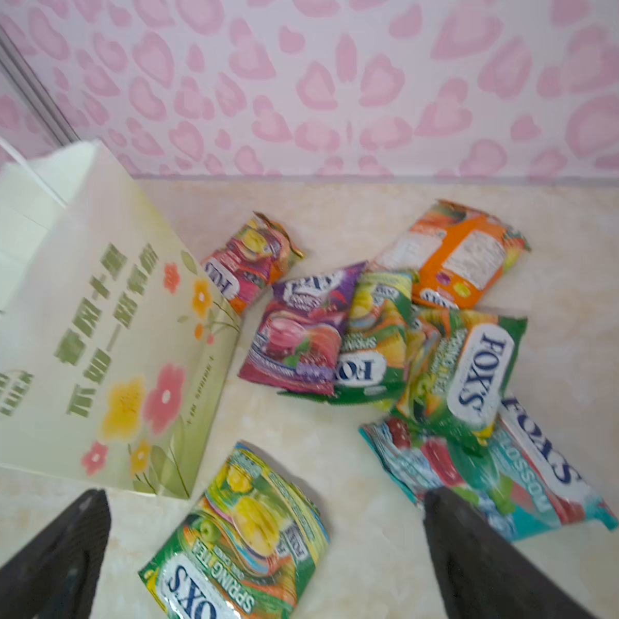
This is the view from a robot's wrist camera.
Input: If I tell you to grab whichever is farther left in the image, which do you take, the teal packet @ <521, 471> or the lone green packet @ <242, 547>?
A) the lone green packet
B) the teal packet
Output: A) the lone green packet
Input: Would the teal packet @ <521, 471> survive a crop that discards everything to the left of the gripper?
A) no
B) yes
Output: B) yes
